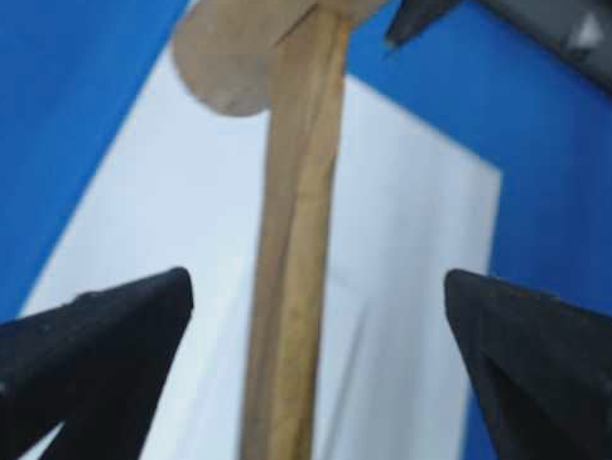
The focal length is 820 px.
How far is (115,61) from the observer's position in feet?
1.35

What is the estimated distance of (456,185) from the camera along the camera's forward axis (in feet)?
1.62

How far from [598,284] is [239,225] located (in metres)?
0.26

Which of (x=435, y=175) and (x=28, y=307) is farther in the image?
(x=435, y=175)

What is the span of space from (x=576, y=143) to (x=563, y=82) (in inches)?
2.02

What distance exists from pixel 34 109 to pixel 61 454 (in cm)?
28.9

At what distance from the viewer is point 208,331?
1.221 ft

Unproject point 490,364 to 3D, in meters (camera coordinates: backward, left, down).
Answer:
(-0.138, -0.031, 0.023)

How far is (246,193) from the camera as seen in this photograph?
41.5 cm

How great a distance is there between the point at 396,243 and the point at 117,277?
16.0cm

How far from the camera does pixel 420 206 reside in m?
0.47

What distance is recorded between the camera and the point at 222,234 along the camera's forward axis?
0.40 m

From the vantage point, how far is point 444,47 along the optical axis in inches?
21.52

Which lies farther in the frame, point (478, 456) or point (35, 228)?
point (478, 456)

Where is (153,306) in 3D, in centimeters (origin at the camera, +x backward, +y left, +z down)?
(-13.8, 2.6, 1.3)

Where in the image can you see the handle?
(294,312)

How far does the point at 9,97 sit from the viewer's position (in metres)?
0.38

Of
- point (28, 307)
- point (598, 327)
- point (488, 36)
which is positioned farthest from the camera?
point (488, 36)
